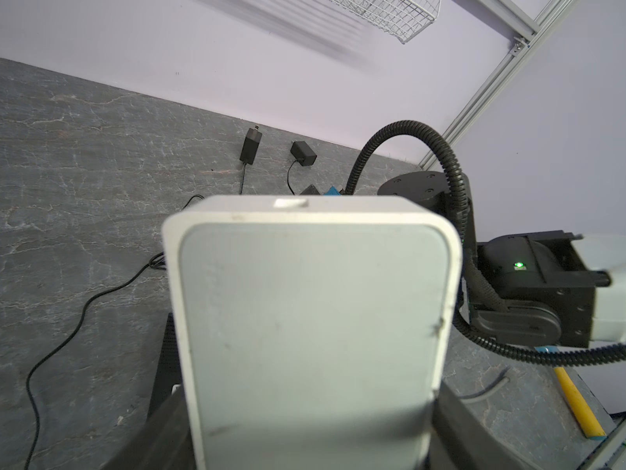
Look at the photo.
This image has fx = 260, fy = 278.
What is the distance between the white box @ (309, 324) and pixel (288, 56), measured point to point in millimeters?
Answer: 622
Give me the direct distance from pixel (119, 66) to pixel (196, 206). Measure in millimeters.
Answer: 590
Distance between pixel (3, 266) and pixel (499, 174) please
Measure in millimeters.
Answer: 988
What's the distance from my viewpoint to the white box @ (309, 324) in millimeters?
Answer: 63
Tell me how far into the scene pixel (149, 223) sits, measured from the camera. Measure in millimeters.
Answer: 336
Need to know if pixel (580, 183) is further from the camera than pixel (3, 266). Return a boolean.
Answer: True
Which is nearer to the camera, would you say: pixel (119, 66) or pixel (196, 206)?
Answer: pixel (196, 206)
Quick one: depth of pixel (288, 56) in millimeters?
Answer: 557
